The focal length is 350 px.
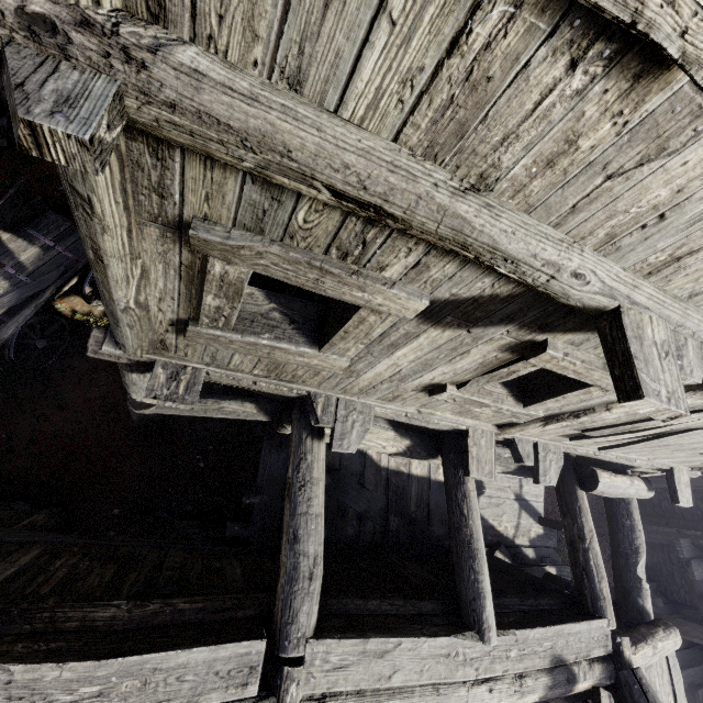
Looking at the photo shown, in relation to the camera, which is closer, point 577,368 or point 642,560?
point 577,368

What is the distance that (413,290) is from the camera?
2102mm

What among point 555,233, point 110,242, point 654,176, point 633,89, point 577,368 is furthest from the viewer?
point 577,368

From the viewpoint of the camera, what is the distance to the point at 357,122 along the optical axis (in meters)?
1.26

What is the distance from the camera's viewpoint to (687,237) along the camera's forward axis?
63.9 inches

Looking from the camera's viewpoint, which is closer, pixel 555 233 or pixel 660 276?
pixel 555 233

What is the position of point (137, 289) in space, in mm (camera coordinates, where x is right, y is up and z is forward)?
(-1384, 402, 2277)

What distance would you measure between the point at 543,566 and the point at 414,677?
651cm

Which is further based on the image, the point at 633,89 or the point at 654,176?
the point at 654,176

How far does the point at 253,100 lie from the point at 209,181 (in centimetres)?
48

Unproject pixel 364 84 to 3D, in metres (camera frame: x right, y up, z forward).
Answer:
(0.04, 0.88, 1.15)

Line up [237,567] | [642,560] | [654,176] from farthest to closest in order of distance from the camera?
[642,560], [237,567], [654,176]

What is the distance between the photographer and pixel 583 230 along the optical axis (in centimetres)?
162

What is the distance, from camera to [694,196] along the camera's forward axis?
1.43 meters

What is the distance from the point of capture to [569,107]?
1.17m

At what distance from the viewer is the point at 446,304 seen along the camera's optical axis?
2264 mm

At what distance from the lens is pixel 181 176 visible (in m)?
1.49

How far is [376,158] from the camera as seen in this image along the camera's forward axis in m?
1.29

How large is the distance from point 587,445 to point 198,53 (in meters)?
6.30

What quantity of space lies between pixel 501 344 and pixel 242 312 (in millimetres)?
2055

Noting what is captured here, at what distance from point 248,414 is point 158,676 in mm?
2981

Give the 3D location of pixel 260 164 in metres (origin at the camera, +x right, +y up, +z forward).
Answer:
(-0.33, 0.68, 1.27)

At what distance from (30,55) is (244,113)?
22.2 inches
